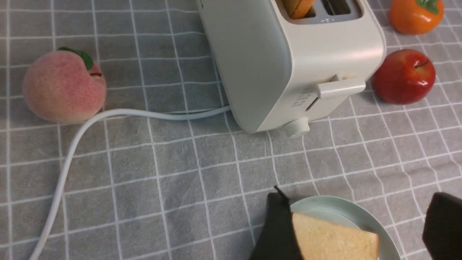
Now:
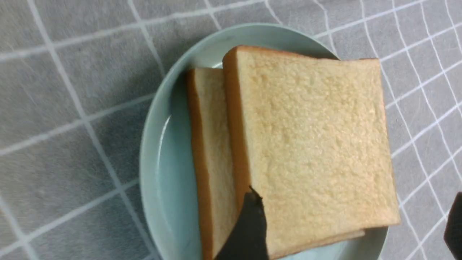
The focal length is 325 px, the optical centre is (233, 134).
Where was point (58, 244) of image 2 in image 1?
out of view
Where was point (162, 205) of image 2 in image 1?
out of view
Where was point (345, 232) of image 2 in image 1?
out of view
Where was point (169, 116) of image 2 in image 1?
hidden
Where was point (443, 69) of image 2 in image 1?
out of view
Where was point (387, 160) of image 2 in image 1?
out of view
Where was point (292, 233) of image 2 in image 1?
out of view
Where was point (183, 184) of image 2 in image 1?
out of view
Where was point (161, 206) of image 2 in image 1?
out of view
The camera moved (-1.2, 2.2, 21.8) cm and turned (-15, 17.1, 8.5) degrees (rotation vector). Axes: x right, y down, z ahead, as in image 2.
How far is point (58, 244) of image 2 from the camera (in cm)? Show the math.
Match in image 1: out of view, so can't triangulate
Depth by eye ≈ 15.1 cm
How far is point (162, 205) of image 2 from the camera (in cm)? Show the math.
Match in image 1: out of view, so can't triangulate
Depth by eye ≈ 17.2 cm
